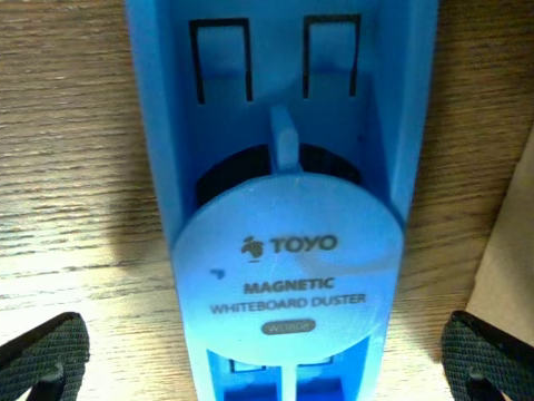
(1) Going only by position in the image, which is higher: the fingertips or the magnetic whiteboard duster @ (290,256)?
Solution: The magnetic whiteboard duster @ (290,256).
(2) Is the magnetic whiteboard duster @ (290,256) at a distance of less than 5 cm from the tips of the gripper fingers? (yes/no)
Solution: Yes.
